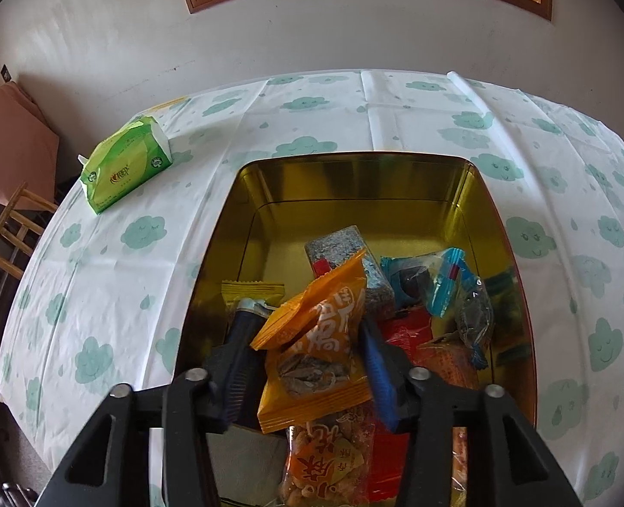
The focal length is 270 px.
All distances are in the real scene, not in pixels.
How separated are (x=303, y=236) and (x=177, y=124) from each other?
35.7 cm

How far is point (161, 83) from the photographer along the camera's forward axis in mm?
978

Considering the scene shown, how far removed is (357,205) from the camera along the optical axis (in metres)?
0.211

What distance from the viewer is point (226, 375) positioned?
0.075m

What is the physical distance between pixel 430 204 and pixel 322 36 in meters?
1.010

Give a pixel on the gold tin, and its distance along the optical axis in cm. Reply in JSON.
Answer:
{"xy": [352, 179], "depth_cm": 19.4}

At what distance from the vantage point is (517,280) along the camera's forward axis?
108mm

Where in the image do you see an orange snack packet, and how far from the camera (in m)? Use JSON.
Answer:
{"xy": [317, 351], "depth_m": 0.097}

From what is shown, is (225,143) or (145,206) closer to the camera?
(145,206)

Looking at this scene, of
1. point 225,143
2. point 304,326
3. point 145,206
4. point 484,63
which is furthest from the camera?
point 484,63

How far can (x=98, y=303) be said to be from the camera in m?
0.201

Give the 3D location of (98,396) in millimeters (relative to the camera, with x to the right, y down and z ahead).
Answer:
(-183, 123, 148)

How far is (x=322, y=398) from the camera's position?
3.94 inches

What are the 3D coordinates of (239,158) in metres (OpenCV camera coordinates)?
(-0.082, -0.108, 0.279)

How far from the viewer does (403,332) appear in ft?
0.463

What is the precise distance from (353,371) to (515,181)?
0.253m

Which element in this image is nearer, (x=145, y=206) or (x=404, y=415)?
(x=404, y=415)

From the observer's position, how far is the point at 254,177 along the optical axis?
0.192 m

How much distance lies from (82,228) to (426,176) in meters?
0.429
